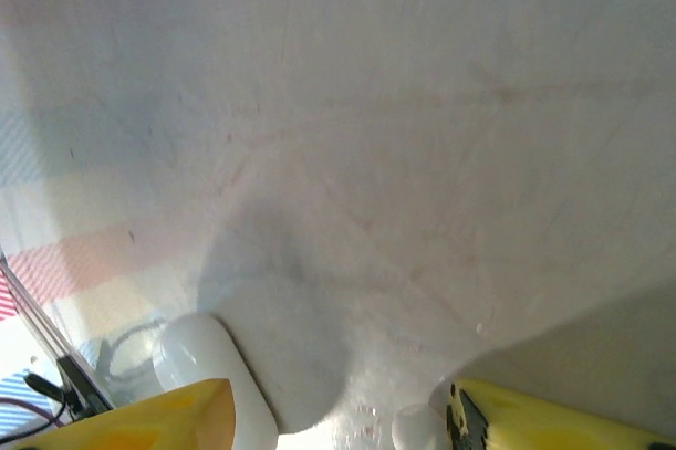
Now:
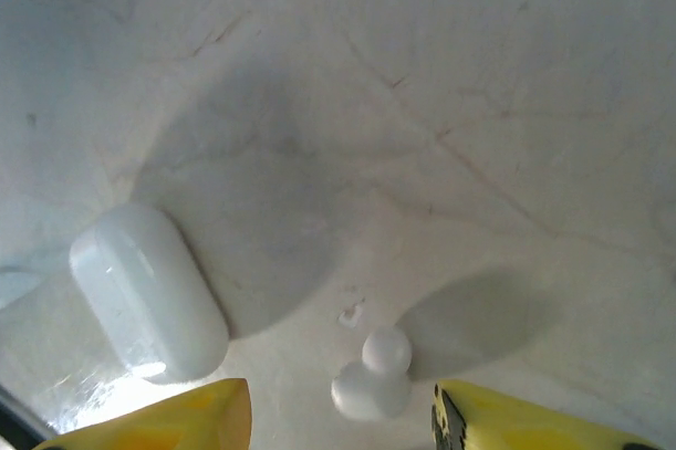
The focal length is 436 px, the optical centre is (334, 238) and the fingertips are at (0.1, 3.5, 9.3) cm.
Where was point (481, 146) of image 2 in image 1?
[453, 288]
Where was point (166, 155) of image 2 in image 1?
[214, 272]
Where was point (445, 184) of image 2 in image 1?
[427, 321]
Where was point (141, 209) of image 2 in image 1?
[203, 315]
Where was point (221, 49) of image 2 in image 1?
[235, 188]
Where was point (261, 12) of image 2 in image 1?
[257, 160]
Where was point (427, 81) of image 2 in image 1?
[393, 223]
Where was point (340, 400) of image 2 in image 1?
out of view
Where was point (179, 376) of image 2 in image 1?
out of view
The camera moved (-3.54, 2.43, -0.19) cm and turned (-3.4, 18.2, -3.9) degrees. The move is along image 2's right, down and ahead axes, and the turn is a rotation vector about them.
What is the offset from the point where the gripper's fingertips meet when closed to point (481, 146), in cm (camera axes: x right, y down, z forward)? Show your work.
Same point in image 1: (453, 288)
Lens distortion: small
With the camera's turn undone = (453, 288) rotated by (3.4, -18.2, 3.9) degrees = (309, 264)
Shift in x = 309 − 481 = -172 px
Pixels from centre = 309 − 334 = -25 px
Depth = (focal length × move right − pixels from centre × move ahead) / shift = (436 × (-3.54) − (-25) × (-0.19)) / (-172) = (-1543.44 − 4.75) / (-172) = -1548.19 / (-172) = 9.0 cm
Right of the camera = (x − centre x) × depth / focal length = (481 − 334) × 9.0 / 436 = 3.0 cm
Down from the camera = (y − centre y) × depth / focal length = (146 − 238) × 9.0 / 436 = -1.9 cm
Offset = (right, down, depth) − fingertips = (3.0, -1.9, 9.0) − (0.1, 3.5, 9.3) = (2.9, -5.4, -0.3) cm
Would closing now pinch that exact spot? no
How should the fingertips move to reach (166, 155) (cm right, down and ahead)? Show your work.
Same point in image 1: (214, 272)
Lens distortion: small
With the camera's turn undone = (214, 272) rotated by (3.4, -18.2, 3.9) degrees = (44, 234)
Shift in x = 44 − 166 = -122 px
Pixels from centre = 44 − 334 = -290 px
Depth = (focal length × move right − pixels from centre × move ahead) / shift = (436 × (-3.54) − (-290) × (-0.19)) / (-122) = (-1543.44 − 55.1) / (-122) = -1598.54 / (-122) = 13.1 cm
Right of the camera = (x − centre x) × depth / focal length = (166 − 334) × 13.1 / 436 = -5.0 cm
Down from the camera = (y − centre y) × depth / focal length = (155 − 238) × 13.1 / 436 = -2.5 cm
Offset = (right, down, depth) − fingertips = (-5.0, -2.5, 13.1) − (0.1, 3.5, 9.3) = (-5.1, -6.0, 3.8) cm
Would closing now pinch that exact spot? no
